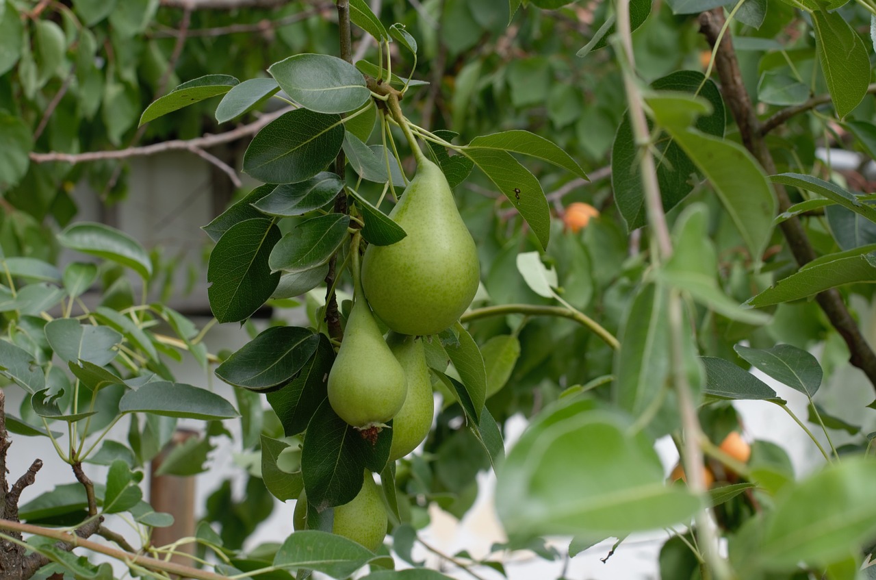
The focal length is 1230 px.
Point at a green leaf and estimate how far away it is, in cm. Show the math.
Pixel: (587, 479)
Edge pixels: (499, 470), (699, 498)
Apparent span = sqrt((699 - 499)^2 + (498 - 470)^2) = 202 px
True span ≈ 7.1 cm
Distance from the camera = focal length * true span / apparent span = 1230 * 7.1 / 202 = 43.2 cm
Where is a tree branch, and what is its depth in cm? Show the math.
Pixel: (161, 146)
Edge pixels: (35, 162), (293, 107)
Apparent span = sqrt((293 - 35)^2 + (162 - 107)^2) = 264 px
True span ≈ 24.8 cm
Distance from the camera = focal length * true span / apparent span = 1230 * 24.8 / 264 = 115.5 cm
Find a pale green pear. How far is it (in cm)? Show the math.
Pixel: (423, 259)
Edge pixels: (413, 333), (437, 166)
Apparent span = sqrt((437 - 413)^2 + (333 - 166)^2) = 169 px
True span ≈ 8.6 cm
Distance from the camera = focal length * true span / apparent span = 1230 * 8.6 / 169 = 62.6 cm
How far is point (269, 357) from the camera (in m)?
0.666
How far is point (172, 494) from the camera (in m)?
1.408
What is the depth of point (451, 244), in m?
0.633
